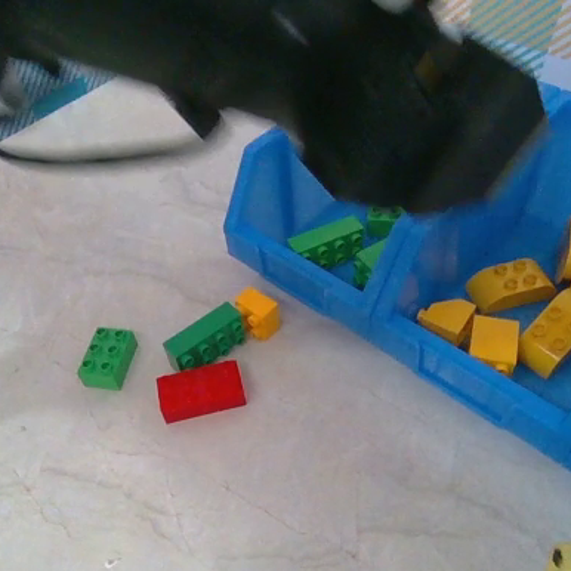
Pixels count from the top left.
Prompt: In an unaltered print of this photo, which half, left or right, should you tell a friend to check for the small green brick at (108, 357)?
Response: left

Prompt: To make the small green brick at (108, 357) bump the red brick at (200, 391) by a sideways shove, should the shove go rightward or leftward, as the camera sees it?
Response: rightward

